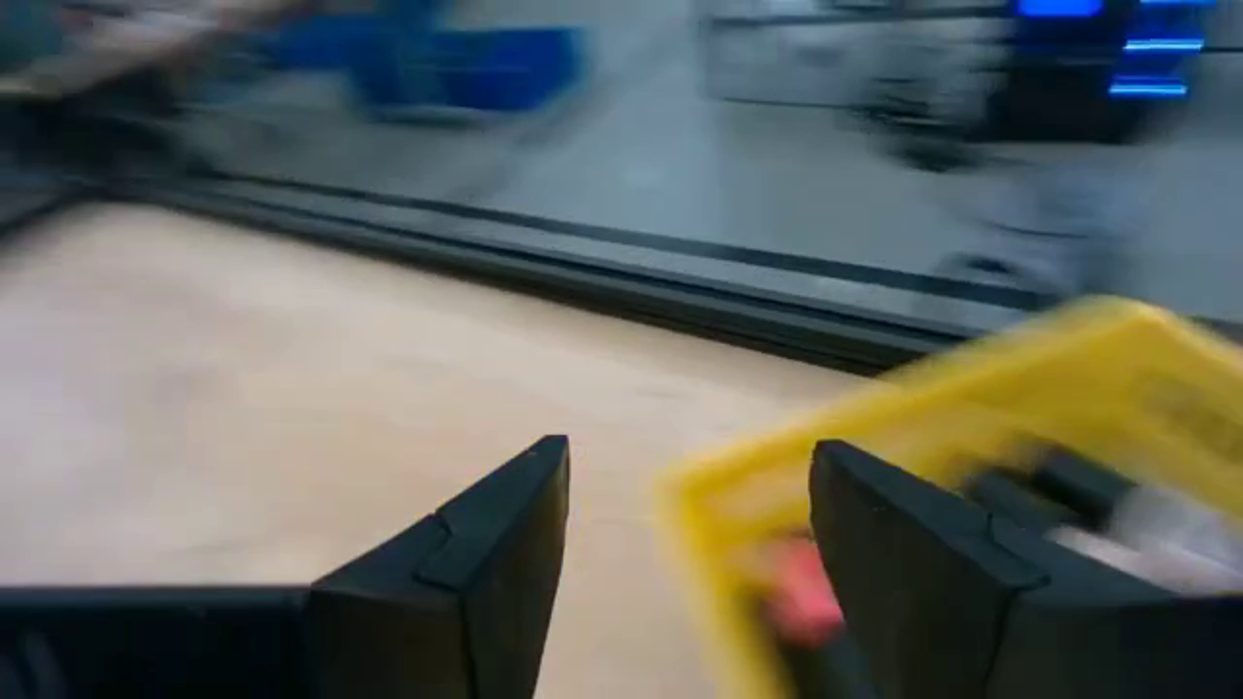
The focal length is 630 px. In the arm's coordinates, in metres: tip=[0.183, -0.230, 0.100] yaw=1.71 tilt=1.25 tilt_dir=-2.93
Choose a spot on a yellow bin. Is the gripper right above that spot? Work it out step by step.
Yellow bin: at (1108, 379)
Where the gripper would land: (717, 625)
Gap right in the picture ≈ 0.122 m
Gap up in the picture ≈ 0.066 m
Picture right, in the arm's axes = (cos(yaw), sin(yaw)) = (cos(1.71), sin(1.71)) = (-0.139, 0.990)
Picture up, in the arm's axes = (-sin(yaw), cos(yaw)) = (-0.990, -0.139)
Move = gap right * picture right + gap up * picture up = 0.122 * (-0.139, 0.990) + 0.066 * (-0.990, -0.139) = (-0.082, 0.112) m
Target = tip + move = (0.183, -0.230) + (-0.082, 0.112) = (0.101, -0.118) m
Distance to move = sqrt((-0.082)^2 + 0.112^2) = 0.139 m
Lined up (within 0.02 m)? 0.139 >= 0.02, so no
